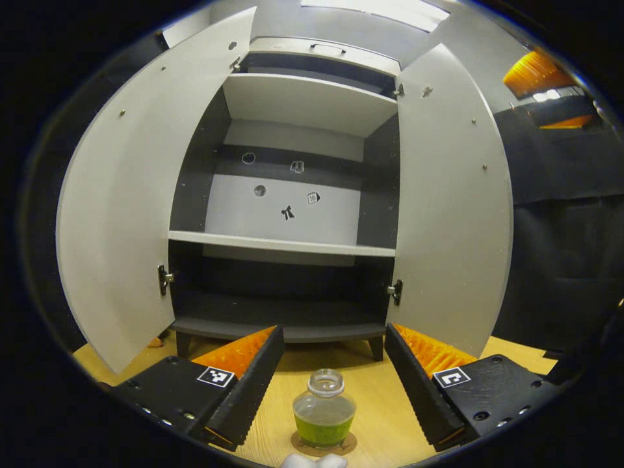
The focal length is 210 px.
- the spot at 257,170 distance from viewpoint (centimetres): 59
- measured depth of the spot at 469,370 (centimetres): 5
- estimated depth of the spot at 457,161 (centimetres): 25
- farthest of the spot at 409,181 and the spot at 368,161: spot at 368,161
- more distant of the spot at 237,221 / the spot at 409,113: spot at 237,221
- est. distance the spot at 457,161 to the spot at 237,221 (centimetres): 57
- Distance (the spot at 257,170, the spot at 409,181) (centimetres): 43
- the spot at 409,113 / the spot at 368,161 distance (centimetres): 25
